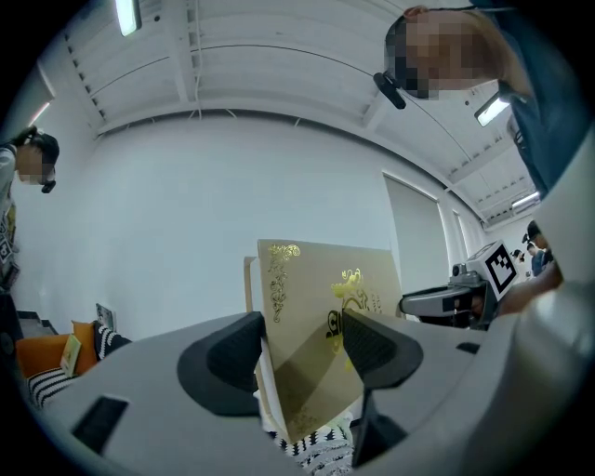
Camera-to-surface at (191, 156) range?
Roughly 88.3 cm.
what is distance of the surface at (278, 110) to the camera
105.2 cm from the camera.
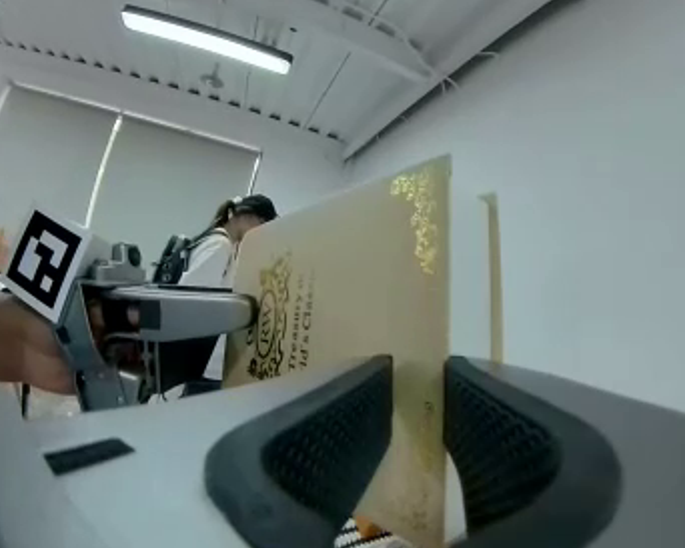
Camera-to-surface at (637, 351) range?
Roughly 65.2 cm.
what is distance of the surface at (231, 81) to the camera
262.0 cm from the camera.
